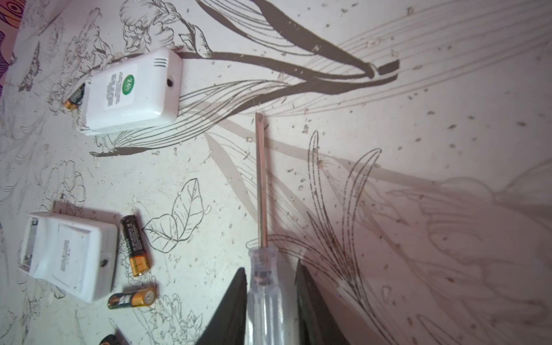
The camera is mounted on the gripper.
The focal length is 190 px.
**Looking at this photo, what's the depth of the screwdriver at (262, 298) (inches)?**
approximately 3.7 inches

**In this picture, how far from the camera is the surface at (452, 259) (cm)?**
approximately 7.5 centimetres

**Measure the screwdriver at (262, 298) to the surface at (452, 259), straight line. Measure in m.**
approximately 0.081 metres

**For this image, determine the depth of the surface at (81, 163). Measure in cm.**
approximately 20.9 centimetres

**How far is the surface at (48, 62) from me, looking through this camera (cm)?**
approximately 28.7 centimetres

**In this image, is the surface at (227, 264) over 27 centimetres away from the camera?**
no

